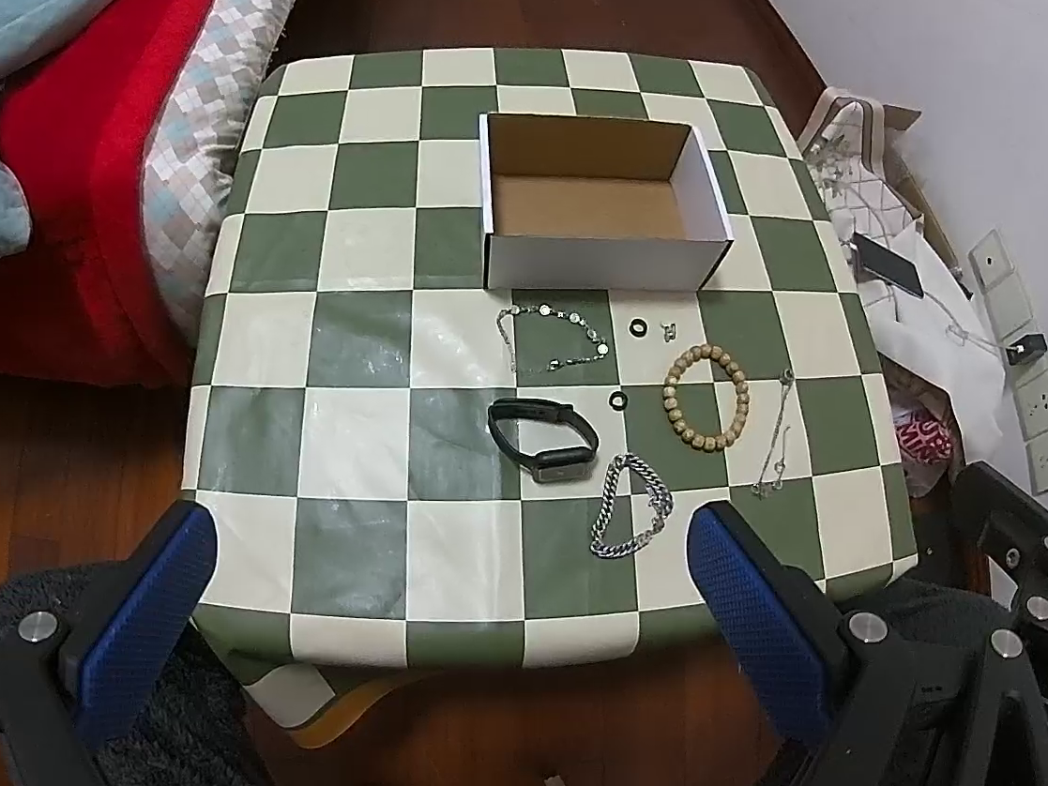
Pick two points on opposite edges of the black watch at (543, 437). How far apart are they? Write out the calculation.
Real size ≈ 5.5 cm
Edges: (543, 400), (543, 483)
Apparent size = 483 − 400 = 83 px
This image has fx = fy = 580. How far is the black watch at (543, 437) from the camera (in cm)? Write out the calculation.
Distance = focal length × real size / apparent size = 580 × 5.5 / 83 = 38.4 cm
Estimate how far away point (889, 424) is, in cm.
36.9
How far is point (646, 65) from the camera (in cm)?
54.6
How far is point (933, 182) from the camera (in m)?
0.749
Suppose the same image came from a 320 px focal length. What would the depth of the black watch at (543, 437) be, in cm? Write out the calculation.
Distance = focal length × real size / apparent size = 320 × 5.5 / 83 = 21.2 cm
